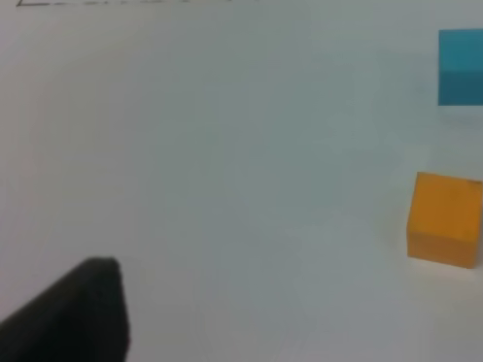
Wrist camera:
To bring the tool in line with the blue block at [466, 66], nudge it right.
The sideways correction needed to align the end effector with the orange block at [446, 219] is 7.7 centimetres to the right.
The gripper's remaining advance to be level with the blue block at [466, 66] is 29.7 centimetres.
